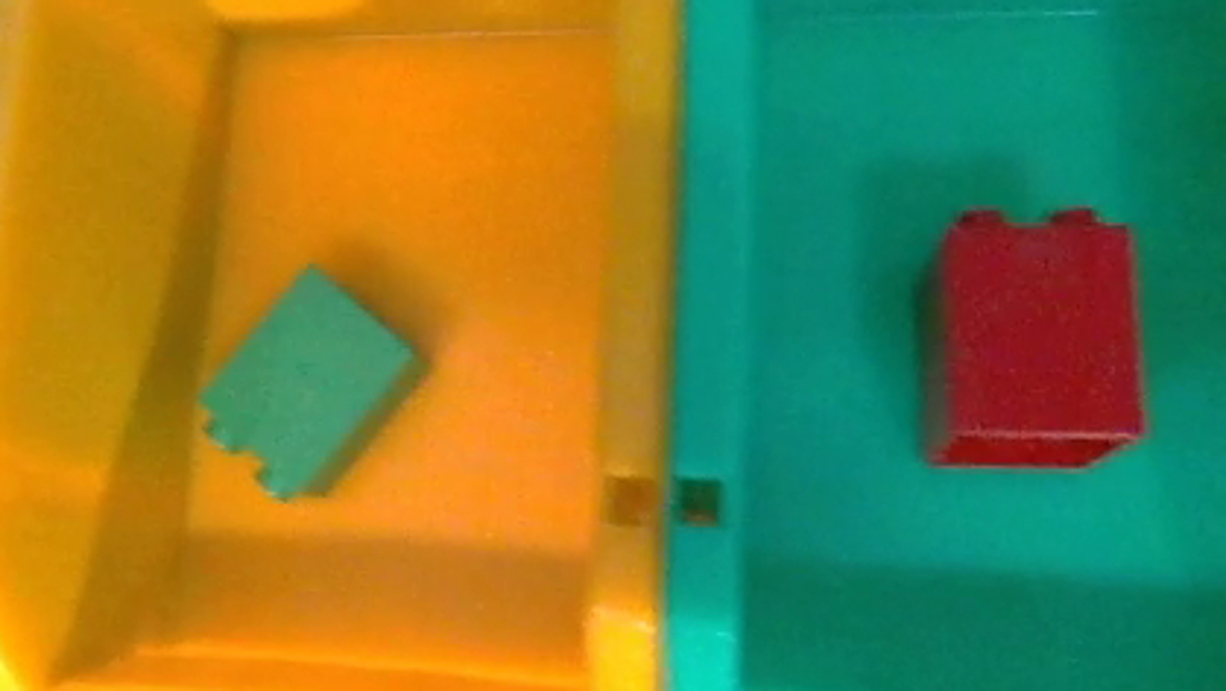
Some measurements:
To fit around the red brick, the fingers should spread 0.033 m.
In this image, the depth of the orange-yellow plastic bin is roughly 0.220 m.
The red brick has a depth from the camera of 0.197 m.
